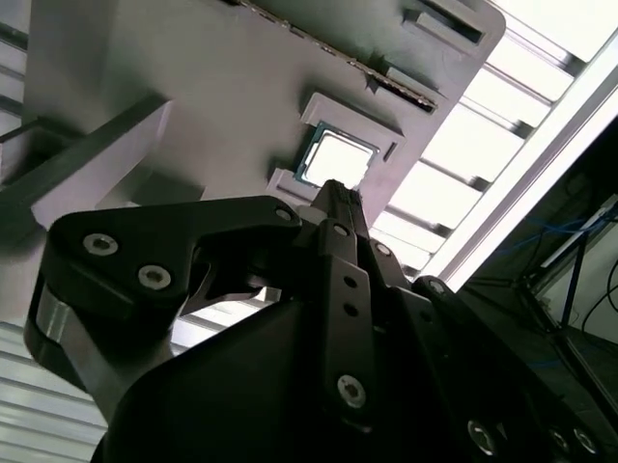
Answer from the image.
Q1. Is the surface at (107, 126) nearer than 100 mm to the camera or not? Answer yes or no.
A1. No.

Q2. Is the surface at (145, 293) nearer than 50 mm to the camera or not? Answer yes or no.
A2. No.

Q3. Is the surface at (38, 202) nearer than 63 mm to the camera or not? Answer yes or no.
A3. No.

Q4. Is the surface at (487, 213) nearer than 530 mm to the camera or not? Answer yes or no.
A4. Yes.

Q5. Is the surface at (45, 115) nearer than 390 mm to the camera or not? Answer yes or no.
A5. Yes.

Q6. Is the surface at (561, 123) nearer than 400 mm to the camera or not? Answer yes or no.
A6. Yes.

